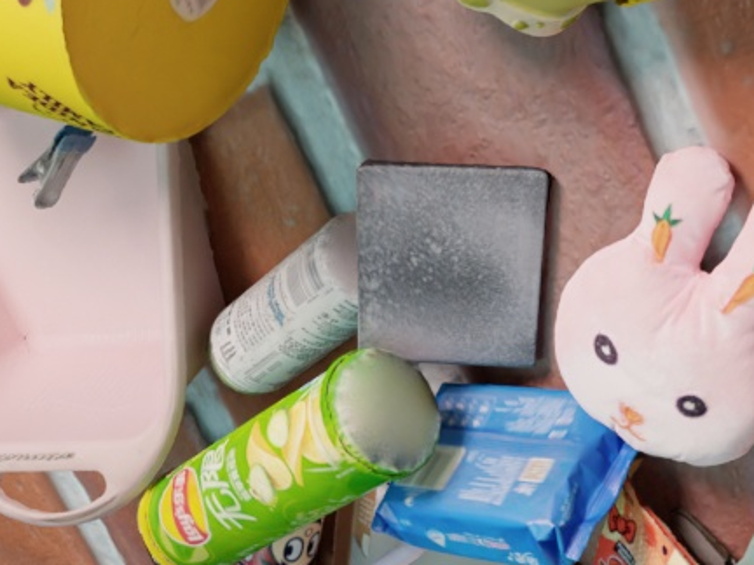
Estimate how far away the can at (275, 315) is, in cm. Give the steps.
Edges: (211, 368), (356, 245)
Real size ≈ 10.9 cm
Size in pixels = √((356 − 211)² + (368 − 245)²) = 190 px
Focal length ≈ 1600 px
Distance = focal length × real size / size in pixels = 1600 × 10.9 / 190 = 91.8 cm
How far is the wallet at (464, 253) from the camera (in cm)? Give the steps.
Edges: (453, 164), (453, 364)
Real size ≈ 10.3 cm
Size in pixels = 364 − 164 = 200 px
Distance = focal length × real size / size in pixels = 1600 × 10.3 / 200 = 82.4 cm
